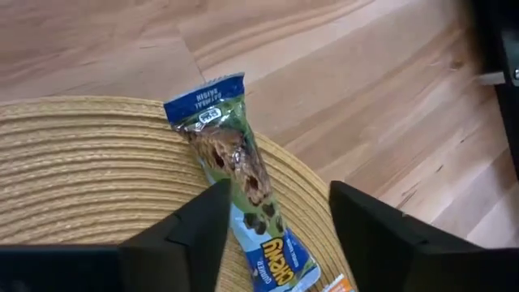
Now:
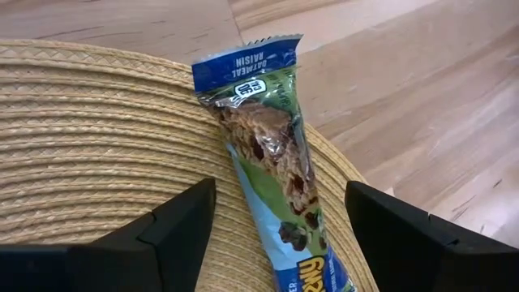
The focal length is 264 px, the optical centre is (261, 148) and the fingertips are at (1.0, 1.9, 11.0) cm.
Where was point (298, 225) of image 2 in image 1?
[257, 214]
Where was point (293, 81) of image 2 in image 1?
[242, 106]
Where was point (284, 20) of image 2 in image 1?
[235, 58]
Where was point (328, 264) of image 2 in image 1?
[286, 244]
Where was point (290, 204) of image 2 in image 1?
[249, 198]
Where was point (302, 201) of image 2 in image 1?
[258, 196]
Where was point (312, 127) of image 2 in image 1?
[268, 138]
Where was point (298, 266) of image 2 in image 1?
[261, 247]
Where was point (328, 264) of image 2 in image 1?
[286, 243]
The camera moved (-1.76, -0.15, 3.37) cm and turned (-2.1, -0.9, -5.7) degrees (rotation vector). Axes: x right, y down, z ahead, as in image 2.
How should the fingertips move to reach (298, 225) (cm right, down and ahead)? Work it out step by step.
In image 1: (257, 214)
Lens distortion: small
Without the rotation = (257, 214) rotated by (2.1, 0.9, 5.7) degrees = (255, 203)
Parallax in x = 255 − 298 = -43 px
Pixels from centre = 255 − 261 = -6 px
Depth = (focal length × move right − pixels from centre × move ahead) ÷ parallax = (264 × (-1.76) − (-6) × 3.37) ÷ (-43) = (-464.64 − (-20.22)) ÷ (-43) = -444.42 ÷ (-43) = 10.3 cm
Right of the camera = (x − centre x) × depth ÷ focal length = (298 − 261) × 10.3 ÷ 264 = 1.4 cm
Down from the camera = (y − centre y) × depth ÷ focal length = (225 − 148) × 10.3 ÷ 264 = 3.0 cm
Offset = (right, down, depth) − fingertips = (1.4, 3.0, 10.3) − (1.0, 1.9, 11.0) = (0.4, 1.1, -0.7) cm
Is that point where the fingertips would close? yes
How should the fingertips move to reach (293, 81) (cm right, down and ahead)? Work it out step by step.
In image 1: (242, 106)
Lens distortion: small
Without the rotation = (242, 106) rotated by (2.1, 0.9, 5.7) degrees = (251, 95)
Parallax in x = 251 − 293 = -42 px
Pixels from centre = 251 − 261 = -10 px
Depth = (focal length × move right − pixels from centre × move ahead) ÷ parallax = (264 × (-1.76) − (-10) × 3.37) ÷ (-42) = (-464.64 − (-33.7)) ÷ (-42) = -430.94 ÷ (-42) = 10.3 cm
Right of the camera = (x − centre x) × depth ÷ focal length = (293 − 261) × 10.3 ÷ 264 = 1.2 cm
Down from the camera = (y − centre y) × depth ÷ focal length = (81 − 148) × 10.3 ÷ 264 = -2.6 cm
Offset = (right, down, depth) − fingertips = (1.2, -2.6, 10.3) − (1.0, 1.9, 11.0) = (0.2, -4.5, -0.7) cm
Is that point where the fingertips would close? no
